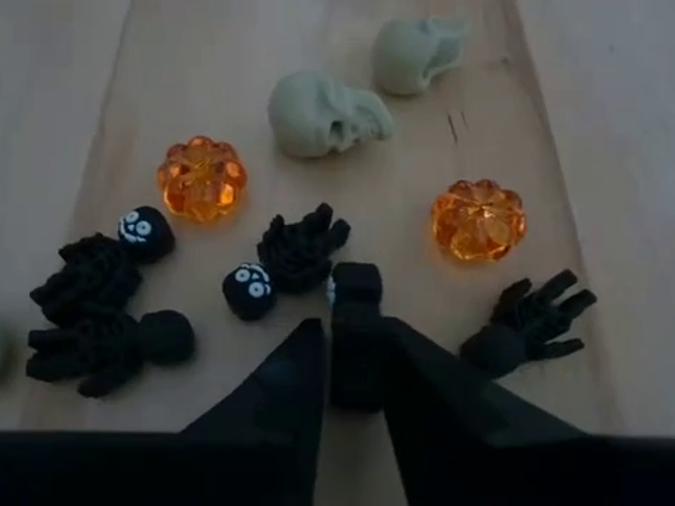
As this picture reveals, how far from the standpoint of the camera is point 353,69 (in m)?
0.147

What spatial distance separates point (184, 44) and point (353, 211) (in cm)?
7.8

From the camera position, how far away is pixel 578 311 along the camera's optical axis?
11.4 centimetres

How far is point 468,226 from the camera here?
0.119 m

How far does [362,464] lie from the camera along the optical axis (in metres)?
0.101

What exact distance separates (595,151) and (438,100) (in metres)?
0.050

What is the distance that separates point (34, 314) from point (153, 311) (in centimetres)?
2.8

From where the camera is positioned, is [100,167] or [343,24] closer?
[100,167]

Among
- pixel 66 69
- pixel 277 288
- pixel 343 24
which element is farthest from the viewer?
pixel 343 24

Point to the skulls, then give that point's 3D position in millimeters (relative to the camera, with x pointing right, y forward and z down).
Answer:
(325,114), at (-3, 121, -36)

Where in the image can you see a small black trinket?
[357,331]

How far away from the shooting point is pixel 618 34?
168 mm

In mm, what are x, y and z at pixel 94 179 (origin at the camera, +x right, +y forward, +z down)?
(-66, 120, -20)

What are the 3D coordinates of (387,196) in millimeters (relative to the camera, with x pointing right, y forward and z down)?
(14, 130, -16)

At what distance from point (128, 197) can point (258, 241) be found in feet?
0.121

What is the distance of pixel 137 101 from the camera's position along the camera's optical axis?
0.433ft

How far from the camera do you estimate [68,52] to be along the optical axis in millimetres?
136

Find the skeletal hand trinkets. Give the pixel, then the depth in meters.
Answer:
[530,323], 0.111 meters

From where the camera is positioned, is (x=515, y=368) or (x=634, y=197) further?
(x=634, y=197)

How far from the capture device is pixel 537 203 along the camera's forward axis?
13.5cm
